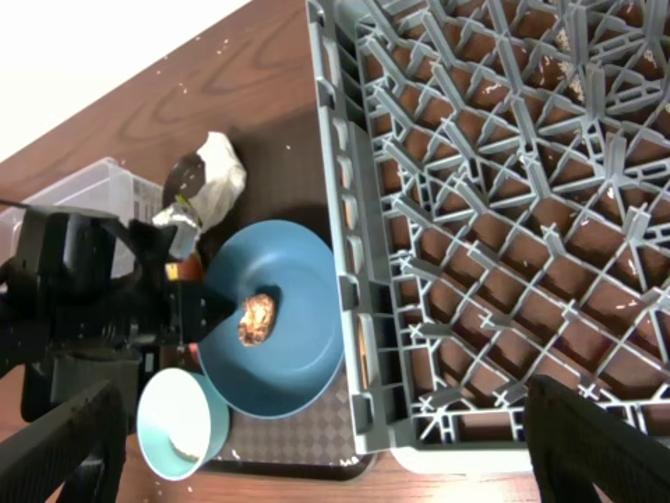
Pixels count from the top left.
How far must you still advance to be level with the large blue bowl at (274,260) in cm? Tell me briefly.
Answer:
40.4 cm from the fingertips.
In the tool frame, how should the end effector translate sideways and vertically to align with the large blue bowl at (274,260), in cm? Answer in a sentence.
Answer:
The gripper should go 6.9 cm to the left and 16.1 cm down.
